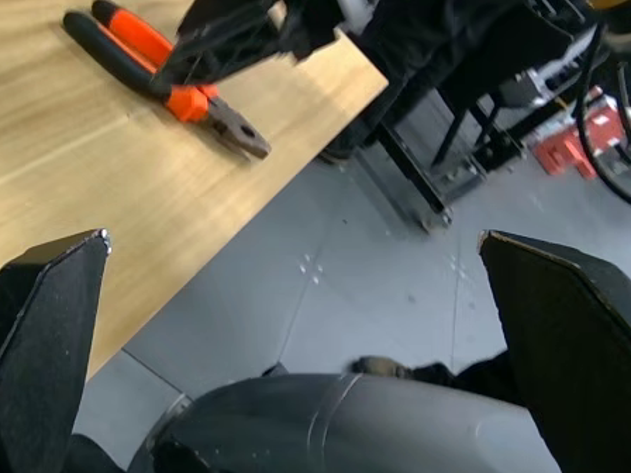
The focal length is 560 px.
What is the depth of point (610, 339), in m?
0.069
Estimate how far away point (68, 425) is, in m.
0.084
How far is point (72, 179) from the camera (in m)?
0.279
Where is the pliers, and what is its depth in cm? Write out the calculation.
Location: (127, 47)
Edges: (79, 11), (268, 152)
Size in pixels = sqrt((268 - 79)^2 + (152 - 11)^2) = 236 px
True size ≈ 14.5 cm
Distance = focal length * true size / size in pixels = 560 * 14.5 / 236 = 34.4 cm
